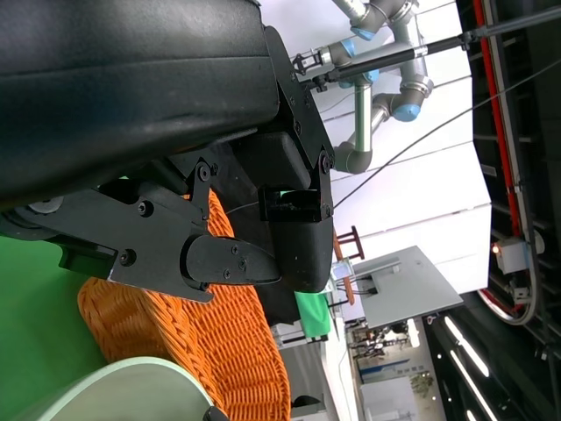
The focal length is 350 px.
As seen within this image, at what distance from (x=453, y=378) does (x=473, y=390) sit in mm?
304

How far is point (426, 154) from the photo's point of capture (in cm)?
201.3

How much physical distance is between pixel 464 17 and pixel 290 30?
2940mm

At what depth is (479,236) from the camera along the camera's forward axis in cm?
207.8

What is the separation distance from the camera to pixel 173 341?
0.727 ft

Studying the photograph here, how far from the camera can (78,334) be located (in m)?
0.252

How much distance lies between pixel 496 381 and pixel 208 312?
19.353 ft

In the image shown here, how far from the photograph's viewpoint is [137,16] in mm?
72

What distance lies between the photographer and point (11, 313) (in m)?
0.211

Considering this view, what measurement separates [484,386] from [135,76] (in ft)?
20.572

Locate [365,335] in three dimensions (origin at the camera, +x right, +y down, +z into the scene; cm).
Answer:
(115.6, 181.7, 500.9)

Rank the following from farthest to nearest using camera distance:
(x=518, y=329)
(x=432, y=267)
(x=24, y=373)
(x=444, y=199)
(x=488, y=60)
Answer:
(x=518, y=329) > (x=488, y=60) > (x=444, y=199) > (x=432, y=267) > (x=24, y=373)

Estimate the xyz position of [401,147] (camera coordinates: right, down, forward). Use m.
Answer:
(0.665, -0.368, 1.984)

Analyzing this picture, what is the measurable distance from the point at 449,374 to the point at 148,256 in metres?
6.061

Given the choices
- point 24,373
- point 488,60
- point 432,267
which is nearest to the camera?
point 24,373

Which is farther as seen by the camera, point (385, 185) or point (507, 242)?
point (507, 242)

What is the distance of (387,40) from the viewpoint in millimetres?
1585

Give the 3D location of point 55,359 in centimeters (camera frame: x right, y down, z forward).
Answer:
(-15.6, 10.0, 22.9)

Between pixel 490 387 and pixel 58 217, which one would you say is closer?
pixel 58 217

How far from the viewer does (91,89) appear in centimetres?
6.5

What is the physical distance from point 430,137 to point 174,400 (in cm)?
203.6

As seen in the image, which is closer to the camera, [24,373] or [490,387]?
[24,373]

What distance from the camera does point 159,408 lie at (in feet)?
0.710
